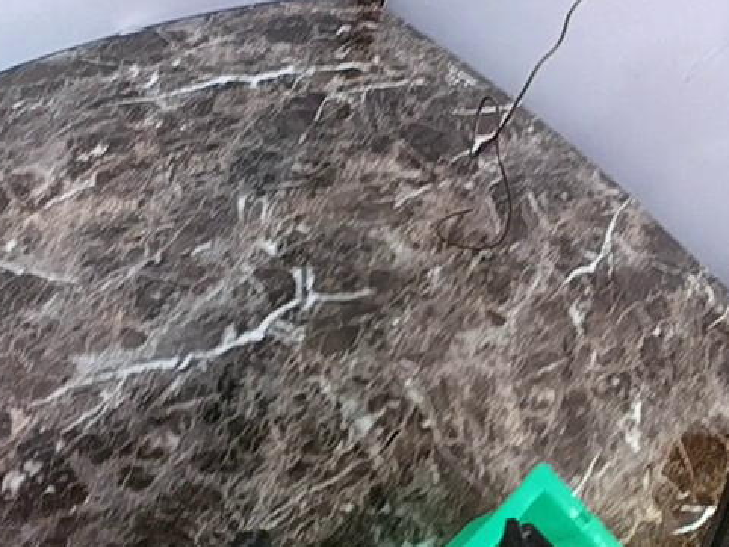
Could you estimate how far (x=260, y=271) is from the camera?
0.340 meters

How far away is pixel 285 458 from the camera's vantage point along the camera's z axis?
269 mm

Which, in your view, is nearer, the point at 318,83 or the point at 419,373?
the point at 419,373

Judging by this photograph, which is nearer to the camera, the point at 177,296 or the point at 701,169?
the point at 177,296

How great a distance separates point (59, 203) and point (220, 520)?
24.4 cm

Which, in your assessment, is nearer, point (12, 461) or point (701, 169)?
point (12, 461)

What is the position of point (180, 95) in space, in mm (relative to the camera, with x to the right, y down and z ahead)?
(-165, -159, 428)

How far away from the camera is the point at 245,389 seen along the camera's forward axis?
28.8cm

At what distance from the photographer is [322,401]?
0.971 feet

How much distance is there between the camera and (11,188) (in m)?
0.322

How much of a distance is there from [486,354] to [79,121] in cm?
37.3

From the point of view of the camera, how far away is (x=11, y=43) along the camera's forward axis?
0.406 m

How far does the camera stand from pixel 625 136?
22.70 inches

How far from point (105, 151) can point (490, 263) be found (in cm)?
31.8

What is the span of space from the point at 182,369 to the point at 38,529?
0.124 m

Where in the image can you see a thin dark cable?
(540,65)

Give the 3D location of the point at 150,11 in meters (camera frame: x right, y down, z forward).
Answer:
(-0.245, -0.299, 0.507)

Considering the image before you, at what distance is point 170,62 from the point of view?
457 millimetres
